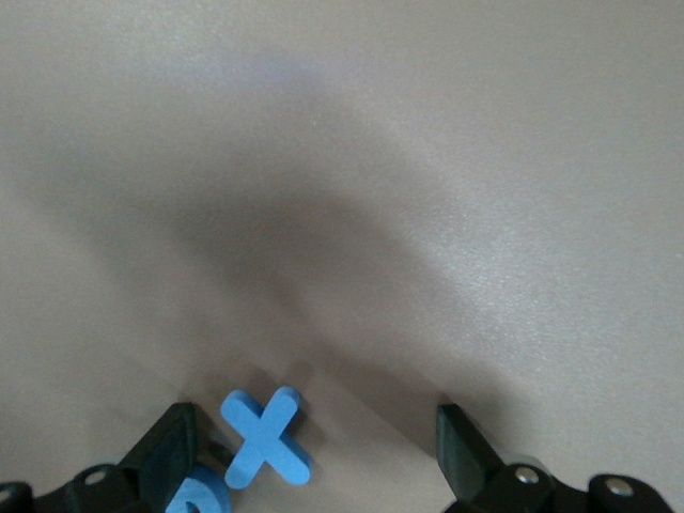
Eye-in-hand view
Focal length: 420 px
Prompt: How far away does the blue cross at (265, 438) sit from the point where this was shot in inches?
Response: About 5.3 inches.

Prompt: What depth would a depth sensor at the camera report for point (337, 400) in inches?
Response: Its depth is about 5.4 inches.

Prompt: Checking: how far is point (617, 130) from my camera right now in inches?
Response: About 5.0 inches.

